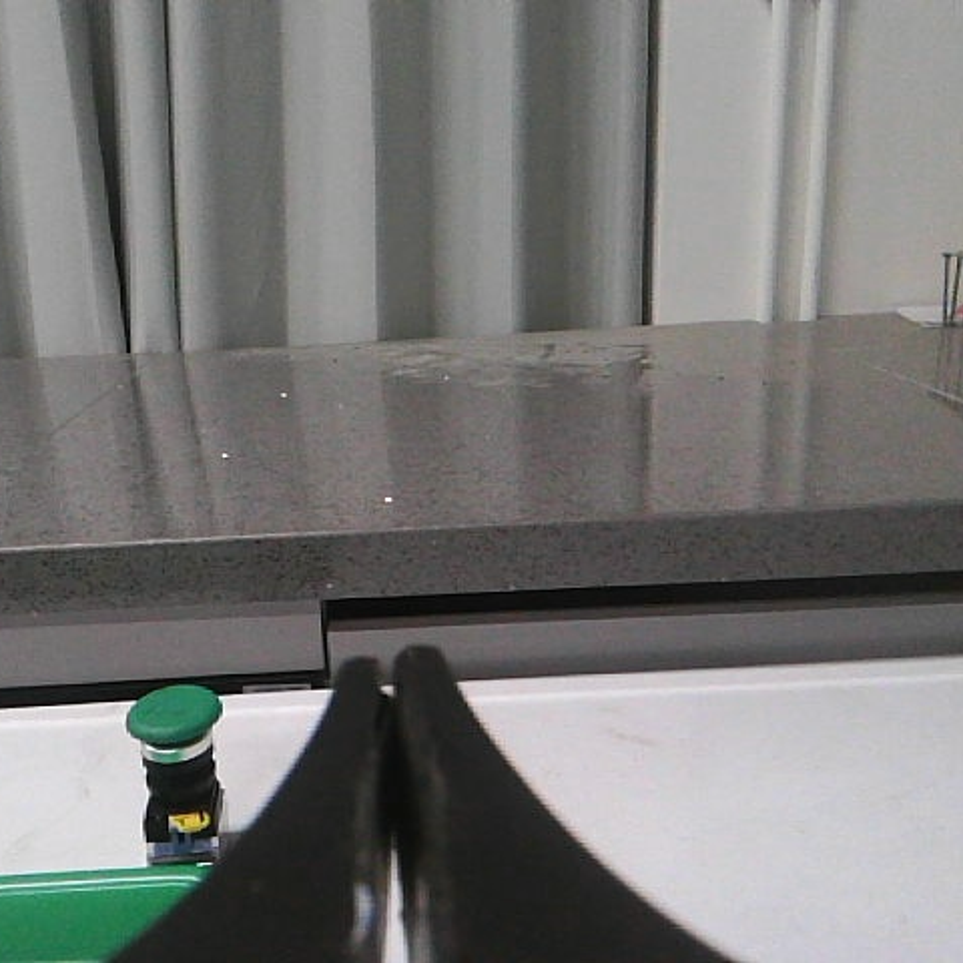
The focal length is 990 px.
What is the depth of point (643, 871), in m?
0.41
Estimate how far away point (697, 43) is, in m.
1.05
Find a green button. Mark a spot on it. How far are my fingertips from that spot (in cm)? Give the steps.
Where the fingertips would meet: pixel (406, 729), depth ~ 11.7 cm
Green button: pixel (179, 773), depth ~ 39.8 cm
Ahead = object depth - fingertip depth = 39.8 - 11.7 = 28.1 cm
Right of the fingertips ~ -8.4 cm
Down from the fingertips ~ 9.4 cm
Straight-line distance = sqrt(ahead**2 + right**2 + down**2) = sqrt(28.1**2 + (-8.4)**2 + 9.4**2) = 30.8 cm
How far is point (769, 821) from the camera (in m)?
0.43
